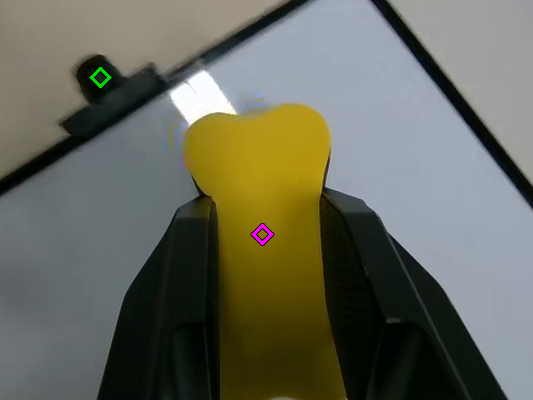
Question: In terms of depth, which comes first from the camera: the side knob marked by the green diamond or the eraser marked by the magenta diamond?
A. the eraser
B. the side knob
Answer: A

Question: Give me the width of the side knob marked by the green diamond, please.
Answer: 1.2 cm

